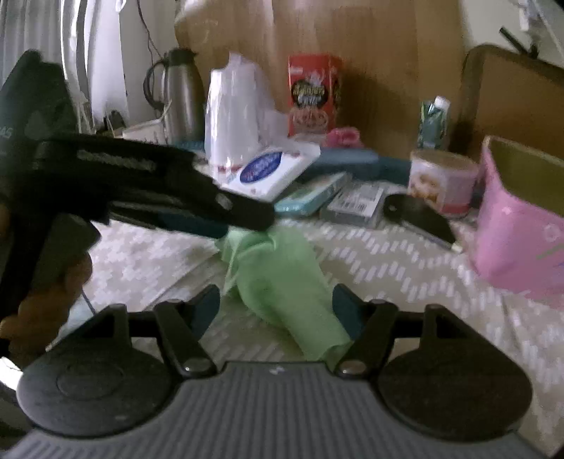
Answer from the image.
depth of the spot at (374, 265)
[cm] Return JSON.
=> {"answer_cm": 18.5}
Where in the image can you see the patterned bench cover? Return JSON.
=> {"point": [405, 268]}
